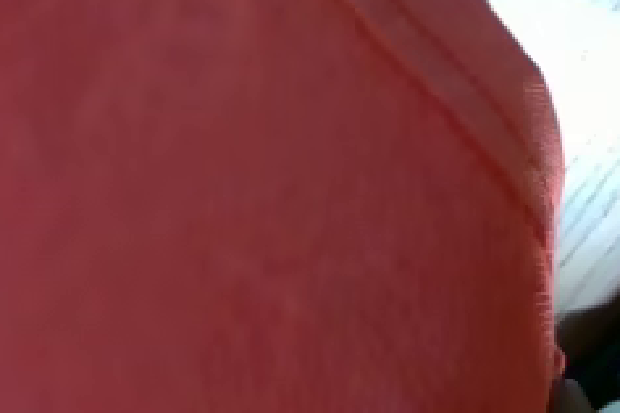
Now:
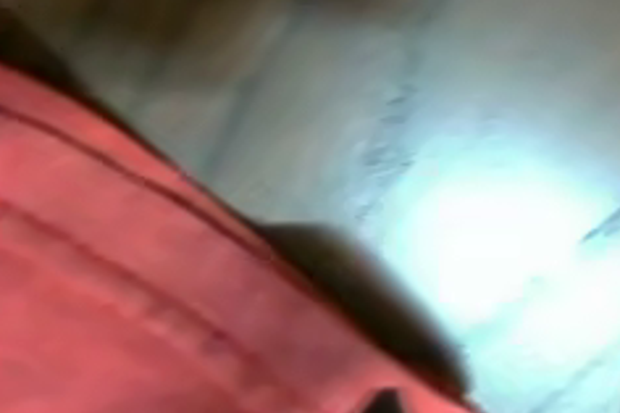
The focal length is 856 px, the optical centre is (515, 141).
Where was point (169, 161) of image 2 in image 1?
out of view
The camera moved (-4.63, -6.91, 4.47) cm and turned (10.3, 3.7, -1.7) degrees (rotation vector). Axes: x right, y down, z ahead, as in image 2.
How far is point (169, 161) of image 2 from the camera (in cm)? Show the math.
In image 1: out of view, so can't triangulate
Depth by eye ~ 12.6 cm
